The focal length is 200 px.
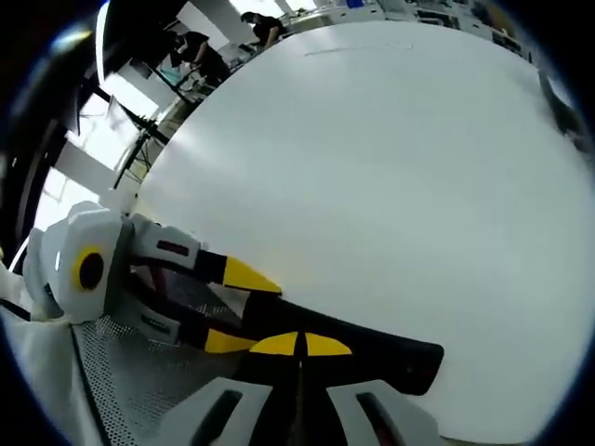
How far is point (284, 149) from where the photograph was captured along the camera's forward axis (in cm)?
22.4

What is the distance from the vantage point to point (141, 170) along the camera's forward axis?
1.480 m

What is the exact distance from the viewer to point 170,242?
10.3 centimetres

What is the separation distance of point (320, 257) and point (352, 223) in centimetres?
3.8

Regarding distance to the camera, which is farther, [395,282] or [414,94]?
[414,94]

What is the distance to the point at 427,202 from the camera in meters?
0.128

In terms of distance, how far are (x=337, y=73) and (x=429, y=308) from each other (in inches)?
14.97

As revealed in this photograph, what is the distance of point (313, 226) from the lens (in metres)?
0.166

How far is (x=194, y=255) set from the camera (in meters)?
0.106

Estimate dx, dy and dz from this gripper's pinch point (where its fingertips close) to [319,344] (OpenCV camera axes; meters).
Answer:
(-0.001, -0.002, -0.039)

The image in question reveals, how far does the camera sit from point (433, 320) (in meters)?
0.100

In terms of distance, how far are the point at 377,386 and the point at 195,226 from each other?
27.5 cm

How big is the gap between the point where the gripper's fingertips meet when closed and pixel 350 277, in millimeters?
39

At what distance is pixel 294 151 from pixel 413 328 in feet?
0.697

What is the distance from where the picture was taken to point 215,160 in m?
0.297

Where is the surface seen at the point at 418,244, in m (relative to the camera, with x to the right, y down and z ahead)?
(0.085, 0.005, 0.121)

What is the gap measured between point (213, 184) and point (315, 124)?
6.71 inches

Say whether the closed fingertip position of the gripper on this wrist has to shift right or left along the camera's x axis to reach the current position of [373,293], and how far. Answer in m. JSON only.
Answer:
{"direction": "right", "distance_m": 0.040}

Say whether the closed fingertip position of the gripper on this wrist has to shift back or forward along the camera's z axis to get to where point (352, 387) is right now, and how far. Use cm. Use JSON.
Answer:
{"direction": "back", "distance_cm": 7.4}

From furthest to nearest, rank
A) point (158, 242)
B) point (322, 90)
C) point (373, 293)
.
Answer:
point (322, 90)
point (373, 293)
point (158, 242)

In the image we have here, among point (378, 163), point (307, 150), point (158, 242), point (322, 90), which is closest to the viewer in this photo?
point (158, 242)

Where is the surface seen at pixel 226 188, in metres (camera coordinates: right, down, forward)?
(-0.099, -0.069, 0.248)

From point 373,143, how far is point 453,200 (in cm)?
9.9

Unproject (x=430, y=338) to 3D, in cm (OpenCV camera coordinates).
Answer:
(8.7, 6.7, 9.6)

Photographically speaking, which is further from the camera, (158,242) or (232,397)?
(158,242)

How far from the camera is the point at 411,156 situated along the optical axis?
15.0 cm
